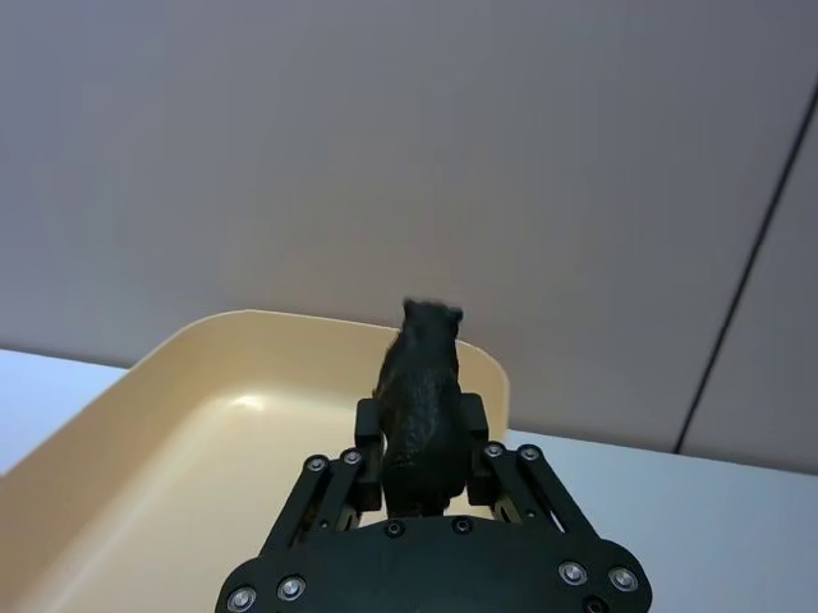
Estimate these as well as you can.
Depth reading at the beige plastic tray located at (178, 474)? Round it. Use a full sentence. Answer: Measured from the camera, the beige plastic tray located at (178, 474) is 36 cm away.
